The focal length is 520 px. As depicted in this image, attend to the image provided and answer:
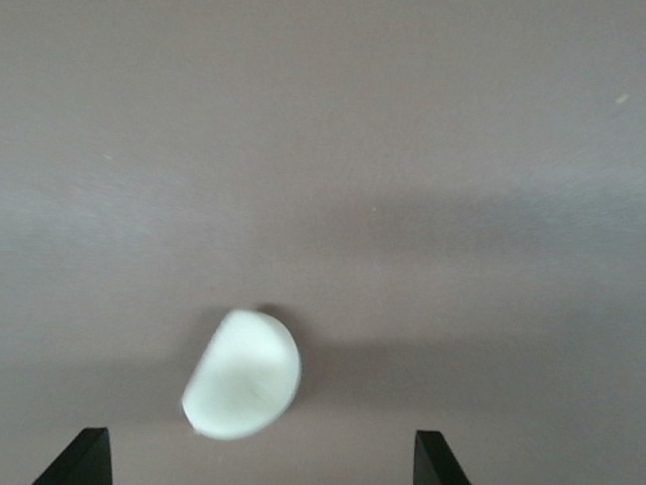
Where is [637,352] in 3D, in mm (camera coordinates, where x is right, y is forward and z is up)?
(164, 275, -58)

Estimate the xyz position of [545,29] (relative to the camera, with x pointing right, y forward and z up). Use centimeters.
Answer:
(11.0, 26.5, 10.5)

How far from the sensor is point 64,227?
258 millimetres

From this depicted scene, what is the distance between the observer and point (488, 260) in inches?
10.59

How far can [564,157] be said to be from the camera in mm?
269

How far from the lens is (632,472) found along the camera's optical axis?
0.278m

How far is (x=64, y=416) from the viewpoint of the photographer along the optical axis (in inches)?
10.31

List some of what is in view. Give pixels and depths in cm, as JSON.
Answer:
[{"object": "bun", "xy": [243, 373], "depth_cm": 25.0}]

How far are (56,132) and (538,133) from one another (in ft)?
0.798

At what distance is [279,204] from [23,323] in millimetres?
148

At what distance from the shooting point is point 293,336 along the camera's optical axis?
26.6 cm

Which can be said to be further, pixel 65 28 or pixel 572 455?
pixel 572 455

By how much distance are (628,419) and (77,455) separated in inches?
10.72

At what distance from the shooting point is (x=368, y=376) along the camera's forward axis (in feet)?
0.882

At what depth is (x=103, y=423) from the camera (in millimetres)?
263

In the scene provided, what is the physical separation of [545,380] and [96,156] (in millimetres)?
259
